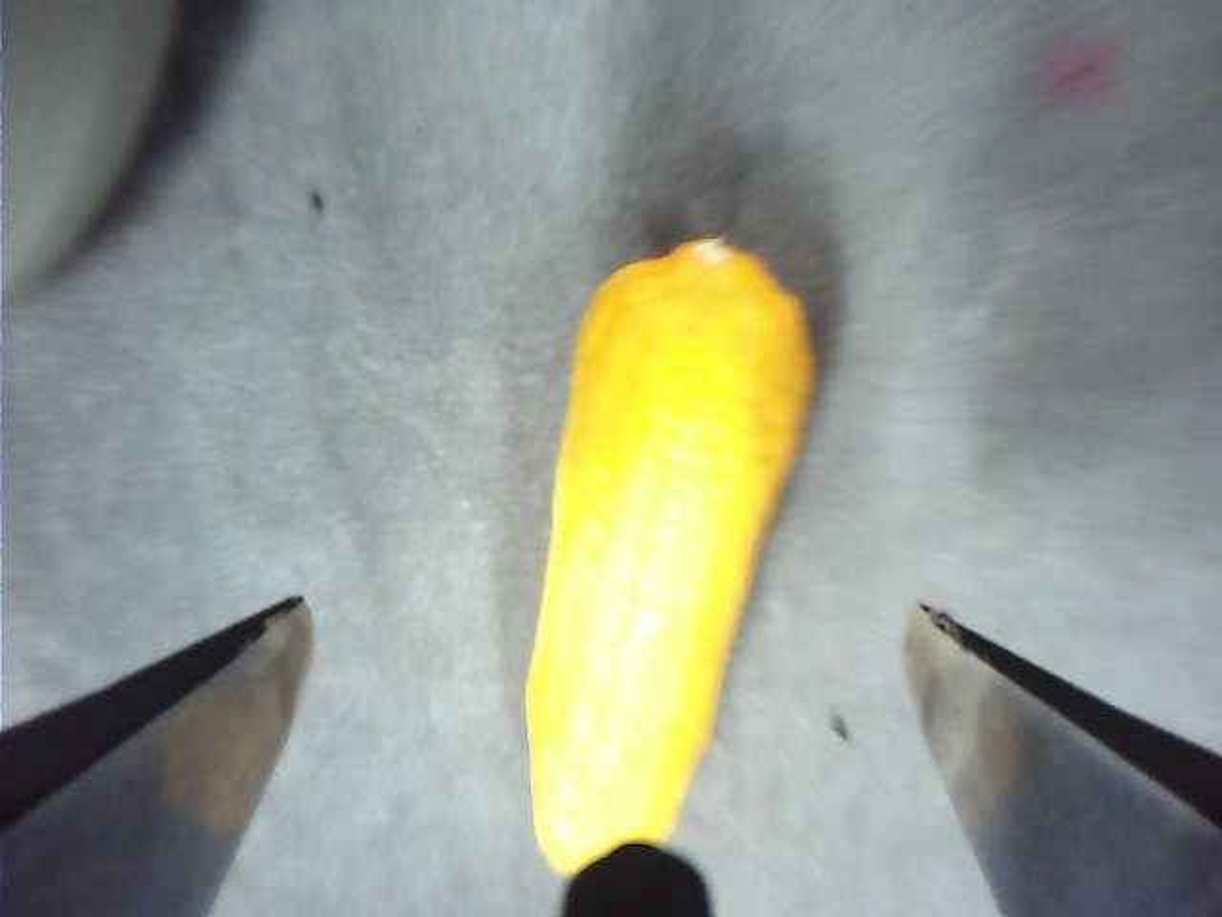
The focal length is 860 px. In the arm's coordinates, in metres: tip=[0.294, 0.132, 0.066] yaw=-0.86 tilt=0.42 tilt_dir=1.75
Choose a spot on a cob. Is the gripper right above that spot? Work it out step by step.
Cob: pixel (659, 553)
Where the gripper would land: (678, 574)
Gap right in the image: about -0.003 m
Gap up in the image: about 0.004 m
Image right, in the arm's axes = (cos(yaw), sin(yaw)) = (cos(-0.86), sin(-0.86)) = (0.652, -0.758)
Image up, in the arm's axes = (-sin(yaw), cos(yaw)) = (0.758, 0.652)
Move = gap right * image right + gap up * image up = -0.003 * (0.652, -0.758) + 0.004 * (0.758, 0.652) = (0.001, 0.005) m
Goal = tip + move = (0.294, 0.132) + (0.001, 0.005) = (0.295, 0.137) m
Length of the move = sqrt(0.001^2 + 0.005^2) = 0.005 m
Lined up (within 0.02 m)? 0.005 < 0.02, so yes
